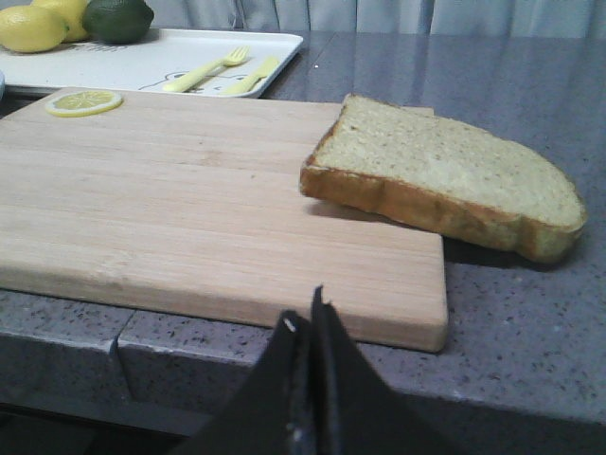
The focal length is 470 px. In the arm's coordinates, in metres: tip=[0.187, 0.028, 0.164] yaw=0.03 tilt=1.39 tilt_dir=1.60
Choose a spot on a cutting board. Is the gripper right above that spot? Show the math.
Cutting board: pixel (161, 203)
Where the gripper would land: (317, 443)
Offset right in the picture ~ -0.080 m
Offset up in the picture ~ 0.140 m
Picture right, in the arm's axes = (cos(yaw), sin(yaw)) = (cos(0.03), sin(0.03)) = (1.000, 0.030)
Picture up, in the arm's axes = (-sin(yaw), cos(yaw)) = (-0.030, 1.000)
Move = offset right * picture right + offset up * picture up = -0.080 * (1.000, 0.030) + 0.140 * (-0.030, 1.000) = (-0.084, 0.138) m
New position = tip + move = (0.187, 0.028) + (-0.084, 0.138) = (0.103, 0.166) m
Length of the move = sqrt((-0.084)**2 + 0.138**2) = 0.162 m
Lined up (within 0.02 m)? 0.162 >= 0.02, so no
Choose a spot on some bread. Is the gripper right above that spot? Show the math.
Bread: pixel (428, 171)
Where the gripper would land: (317, 443)
Offset right in the picture ~ 0.063 m
Offset up in the picture ~ 0.136 m
Picture right, in the arm's axes = (cos(yaw), sin(yaw)) = (cos(0.03), sin(0.03)) = (1.000, 0.030)
Picture up, in the arm's axes = (-sin(yaw), cos(yaw)) = (-0.030, 1.000)
Move = offset right * picture right + offset up * picture up = 0.063 * (1.000, 0.030) + 0.136 * (-0.030, 1.000) = (0.059, 0.138) m
New position = tip + move = (0.187, 0.028) + (0.059, 0.138) = (0.246, 0.166) m
Length of the move = sqrt(0.059**2 + 0.138**2) = 0.150 m
Lined up (within 0.02 m)? 0.150 >= 0.02, so no
